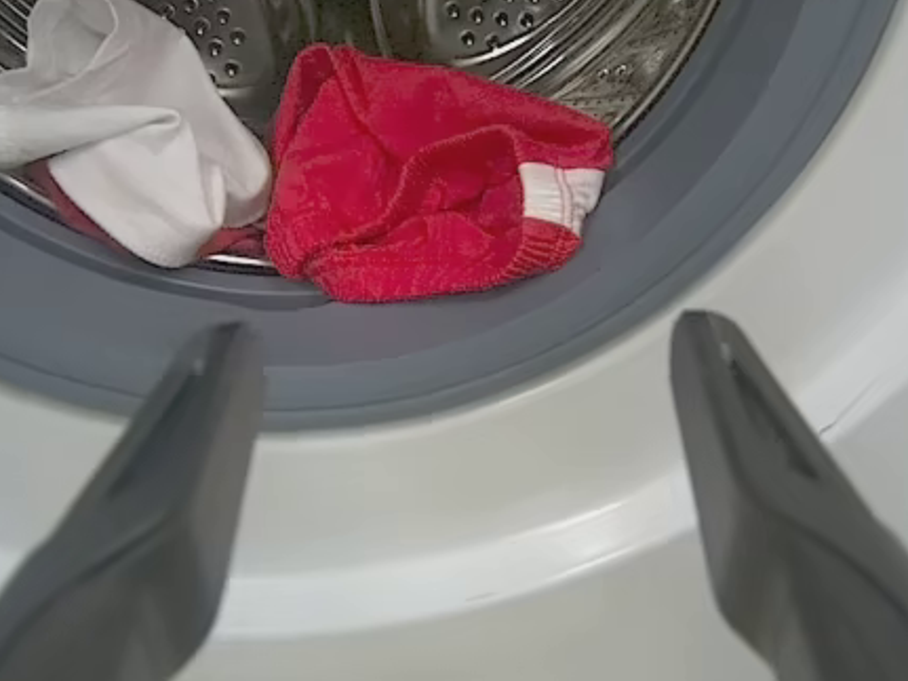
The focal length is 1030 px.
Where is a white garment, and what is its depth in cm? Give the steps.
Position in the image: (110, 108)
Edge pixels: (17, 69), (269, 196)
Size in the image = sqrt((269 - 17)^2 + (196 - 69)^2) = 282 px
True size ≈ 9.9 cm
Distance = focal length * true size / size in the image = 1030 * 9.9 / 282 = 36.2 cm
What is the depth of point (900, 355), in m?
0.346
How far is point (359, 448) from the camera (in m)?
0.350
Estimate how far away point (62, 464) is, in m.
0.331
